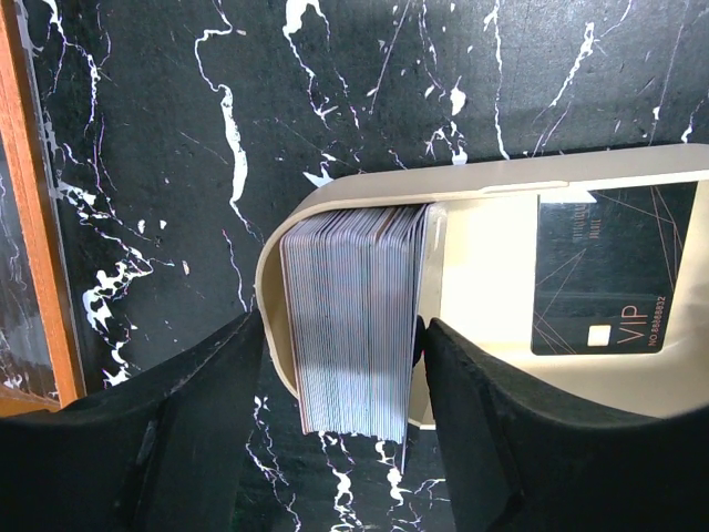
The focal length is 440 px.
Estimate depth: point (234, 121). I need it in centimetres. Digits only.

17.8

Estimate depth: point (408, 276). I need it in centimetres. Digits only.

13.0

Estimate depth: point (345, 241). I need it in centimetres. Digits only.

12.8

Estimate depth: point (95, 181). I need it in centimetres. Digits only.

20.2

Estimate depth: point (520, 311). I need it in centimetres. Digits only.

19.3

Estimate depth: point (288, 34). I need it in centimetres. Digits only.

16.0

